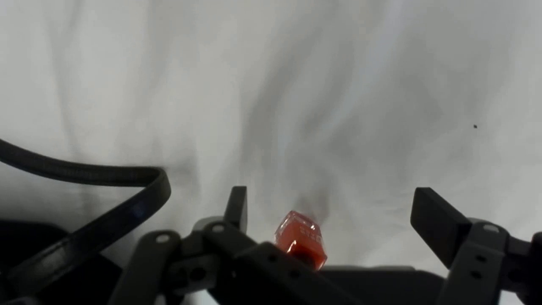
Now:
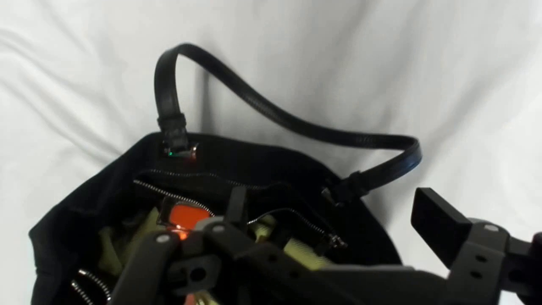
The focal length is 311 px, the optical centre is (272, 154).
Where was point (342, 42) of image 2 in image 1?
[68, 44]
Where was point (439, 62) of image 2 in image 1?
[210, 54]
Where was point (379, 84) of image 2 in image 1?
[136, 95]
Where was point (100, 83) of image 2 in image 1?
out of view
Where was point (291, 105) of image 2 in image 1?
[28, 140]
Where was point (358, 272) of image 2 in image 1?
on the gripper
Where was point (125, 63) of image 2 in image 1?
out of view
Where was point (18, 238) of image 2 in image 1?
out of view
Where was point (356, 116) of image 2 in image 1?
[119, 142]
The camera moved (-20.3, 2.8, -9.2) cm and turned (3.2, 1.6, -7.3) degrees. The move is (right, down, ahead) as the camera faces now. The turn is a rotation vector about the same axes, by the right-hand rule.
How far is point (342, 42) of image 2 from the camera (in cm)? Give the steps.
Match in image 1: (68, 44)
Lens distortion: small
Corrected for the turn = (68, 44) rotated by (-3.2, -1.6, 7.3) degrees = (74, 36)
Disparity in x = 74 - 342 = -268 px
Pixels from centre = 74 - 272 = -198 px
Depth = (focal length · move right - pixels from centre · move ahead) / disparity = (311 · (-20.3) - (-198) · (-9.2)) / (-268) = (-6313.3 - 1821.6) / (-268) = -8134.9 / (-268) = 30.4 cm
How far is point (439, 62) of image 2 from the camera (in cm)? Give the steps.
Match in image 1: (210, 54)
Lens distortion: small
Corrected for the turn = (210, 54) rotated by (-3.2, -1.6, 7.3) degrees = (214, 65)
Disparity in x = 214 - 439 = -225 px
Pixels from centre = 214 - 272 = -58 px
Depth = (focal length · move right - pixels from centre · move ahead) / disparity = (311 · (-20.3) - (-58) · (-9.2)) / (-225) = (-6313.3 - 533.6) / (-225) = -6846.9 / (-225) = 30.4 cm
